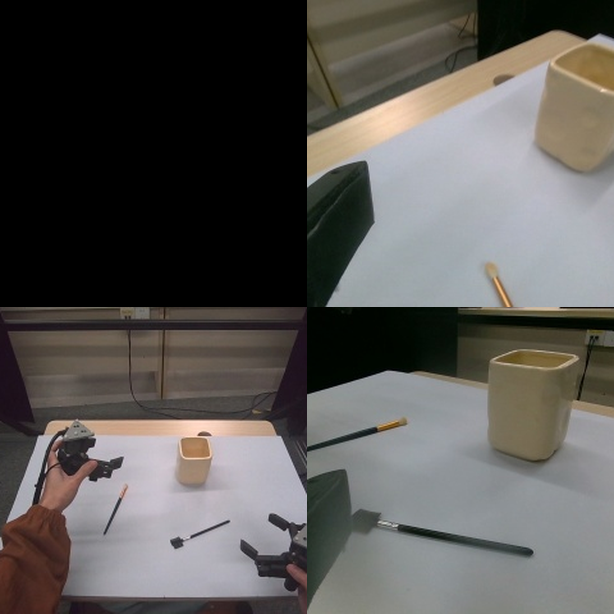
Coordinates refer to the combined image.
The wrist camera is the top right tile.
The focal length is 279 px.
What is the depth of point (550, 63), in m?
0.27
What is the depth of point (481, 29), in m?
1.38
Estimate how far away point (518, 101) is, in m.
0.41
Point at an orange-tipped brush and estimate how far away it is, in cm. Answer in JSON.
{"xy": [495, 283], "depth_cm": 22.8}
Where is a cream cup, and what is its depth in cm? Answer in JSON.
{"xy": [590, 105], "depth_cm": 25.1}
